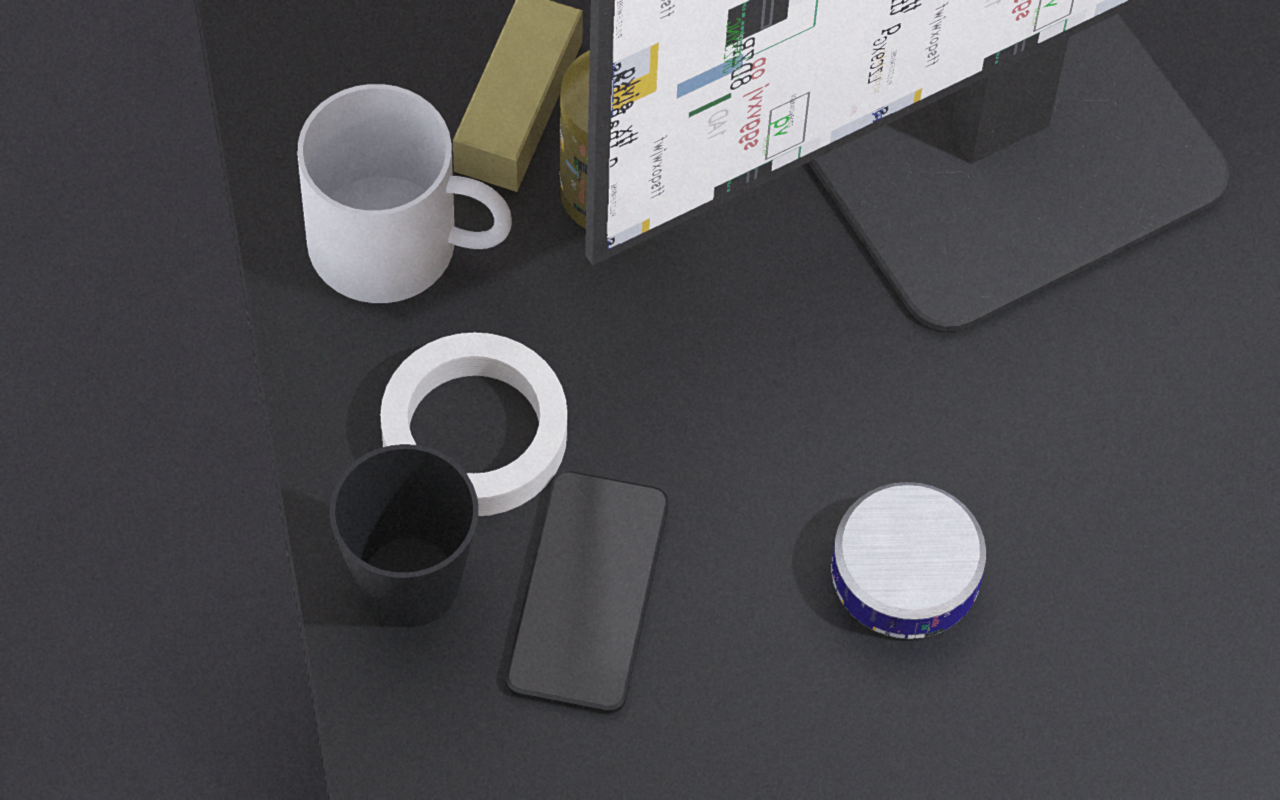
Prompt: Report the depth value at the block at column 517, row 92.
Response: Approximately 7.4 feet.

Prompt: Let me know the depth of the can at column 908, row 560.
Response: Approximately 7.0 feet.

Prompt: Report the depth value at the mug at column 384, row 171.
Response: Approximately 7.4 feet.

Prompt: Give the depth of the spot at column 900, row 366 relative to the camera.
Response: Approximately 7.3 feet.

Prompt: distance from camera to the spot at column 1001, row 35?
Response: Approximately 7.0 feet.

